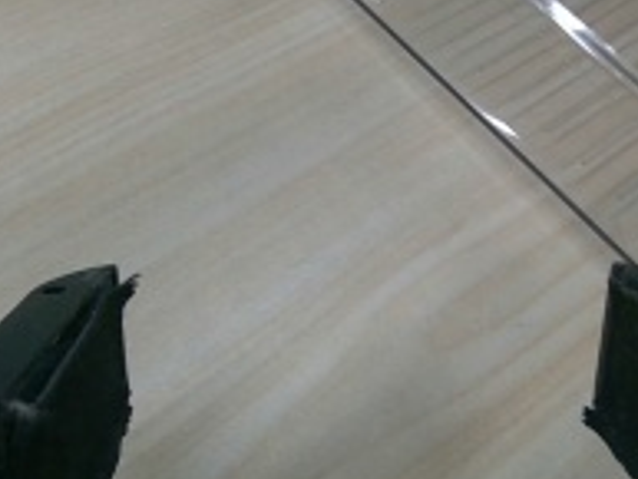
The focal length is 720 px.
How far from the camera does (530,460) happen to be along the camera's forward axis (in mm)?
123

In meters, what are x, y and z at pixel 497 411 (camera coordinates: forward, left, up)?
(0.127, -0.032, -0.031)

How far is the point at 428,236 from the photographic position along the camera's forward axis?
0.144m

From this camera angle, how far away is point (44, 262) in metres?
0.131

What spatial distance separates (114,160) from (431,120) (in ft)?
0.225

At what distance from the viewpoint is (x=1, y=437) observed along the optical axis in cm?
6.1

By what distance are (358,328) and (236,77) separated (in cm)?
6.4

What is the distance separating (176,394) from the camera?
0.121 m

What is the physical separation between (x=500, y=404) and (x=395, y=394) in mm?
19

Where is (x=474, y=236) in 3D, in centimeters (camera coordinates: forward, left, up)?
(14.5, -3.1, 0.1)

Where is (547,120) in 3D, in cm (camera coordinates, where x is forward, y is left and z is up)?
(16.3, -5.1, 2.7)

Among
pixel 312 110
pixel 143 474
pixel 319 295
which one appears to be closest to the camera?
pixel 143 474

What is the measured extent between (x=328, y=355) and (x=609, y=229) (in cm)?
6.7

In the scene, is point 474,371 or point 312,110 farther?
point 312,110

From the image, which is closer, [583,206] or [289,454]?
[289,454]

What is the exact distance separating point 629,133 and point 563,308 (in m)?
0.051

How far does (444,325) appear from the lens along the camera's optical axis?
13.4cm

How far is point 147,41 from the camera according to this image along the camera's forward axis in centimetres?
16.2

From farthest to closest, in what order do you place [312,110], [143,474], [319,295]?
1. [312,110]
2. [319,295]
3. [143,474]

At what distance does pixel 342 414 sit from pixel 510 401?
0.101 feet

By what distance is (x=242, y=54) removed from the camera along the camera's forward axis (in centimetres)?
16.3

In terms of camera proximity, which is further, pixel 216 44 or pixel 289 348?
pixel 216 44

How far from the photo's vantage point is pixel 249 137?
151 mm
